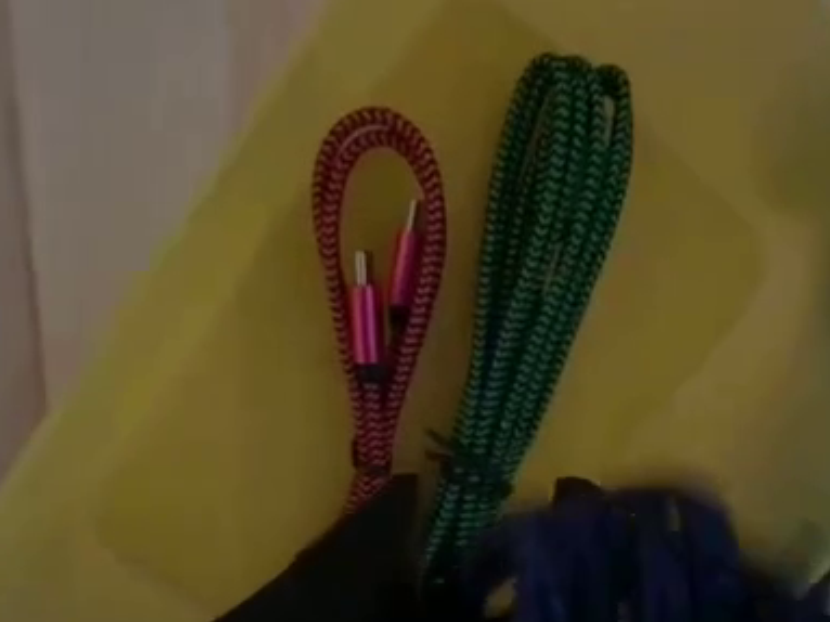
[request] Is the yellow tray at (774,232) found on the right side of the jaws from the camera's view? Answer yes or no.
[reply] Yes.
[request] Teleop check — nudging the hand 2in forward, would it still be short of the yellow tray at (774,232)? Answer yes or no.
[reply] Yes.
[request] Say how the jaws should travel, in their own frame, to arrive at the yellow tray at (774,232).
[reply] Right by 3.3in; up by 1.2in; forward by 3.9in.
